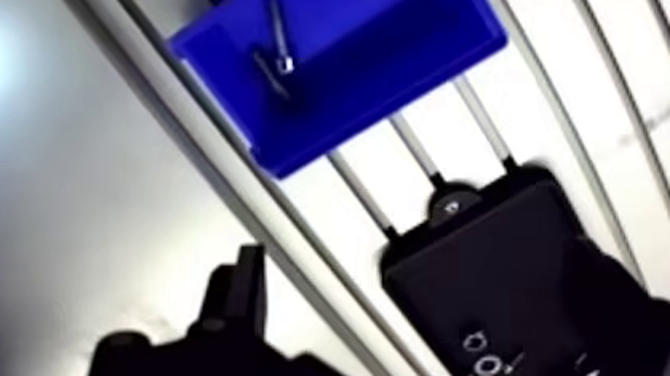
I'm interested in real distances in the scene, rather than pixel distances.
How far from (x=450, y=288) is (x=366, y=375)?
0.347 ft

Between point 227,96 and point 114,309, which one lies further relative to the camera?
point 114,309

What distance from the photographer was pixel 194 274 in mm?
451

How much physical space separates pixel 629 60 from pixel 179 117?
12.43 inches

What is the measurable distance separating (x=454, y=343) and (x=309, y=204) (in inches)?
6.74

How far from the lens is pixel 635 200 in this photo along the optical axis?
0.433m

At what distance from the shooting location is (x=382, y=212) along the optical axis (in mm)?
448

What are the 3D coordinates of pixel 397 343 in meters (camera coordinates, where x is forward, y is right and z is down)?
(0.499, 0.052, 0.129)

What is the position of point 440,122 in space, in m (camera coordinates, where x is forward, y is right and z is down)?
(0.411, 0.071, -0.044)

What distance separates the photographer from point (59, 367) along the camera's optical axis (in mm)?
501

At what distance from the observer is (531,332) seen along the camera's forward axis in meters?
0.481

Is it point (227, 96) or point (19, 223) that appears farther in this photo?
point (19, 223)

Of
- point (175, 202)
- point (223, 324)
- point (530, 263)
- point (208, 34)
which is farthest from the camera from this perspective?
point (530, 263)

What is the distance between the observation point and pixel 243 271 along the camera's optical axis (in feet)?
0.487

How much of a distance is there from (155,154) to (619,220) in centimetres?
34.9

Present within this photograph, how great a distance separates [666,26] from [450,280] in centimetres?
25.0

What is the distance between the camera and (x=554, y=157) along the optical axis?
1.377ft

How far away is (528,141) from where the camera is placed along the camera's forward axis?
415 millimetres

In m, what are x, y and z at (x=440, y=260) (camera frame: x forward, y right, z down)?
(0.452, 0.079, 0.054)

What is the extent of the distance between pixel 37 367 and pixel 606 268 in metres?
0.517

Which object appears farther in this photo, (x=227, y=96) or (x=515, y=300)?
(x=515, y=300)

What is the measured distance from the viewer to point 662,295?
1.550ft

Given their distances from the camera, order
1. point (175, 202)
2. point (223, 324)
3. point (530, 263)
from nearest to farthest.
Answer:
1. point (223, 324)
2. point (175, 202)
3. point (530, 263)
